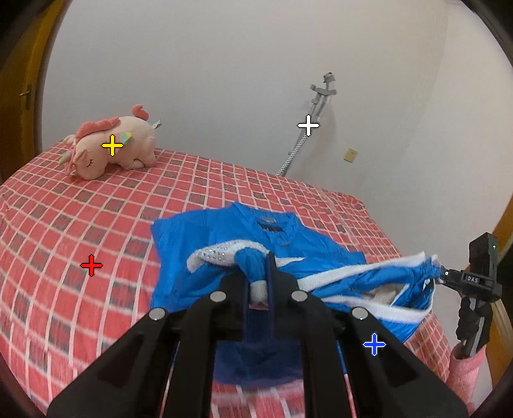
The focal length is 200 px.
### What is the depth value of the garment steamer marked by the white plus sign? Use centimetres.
91.8

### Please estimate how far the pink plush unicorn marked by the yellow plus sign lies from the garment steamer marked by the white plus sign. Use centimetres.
86.7

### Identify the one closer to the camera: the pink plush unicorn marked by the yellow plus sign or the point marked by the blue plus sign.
point marked by the blue plus sign

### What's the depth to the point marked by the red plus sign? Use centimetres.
23.1

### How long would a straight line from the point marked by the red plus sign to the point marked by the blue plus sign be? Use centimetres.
36.7

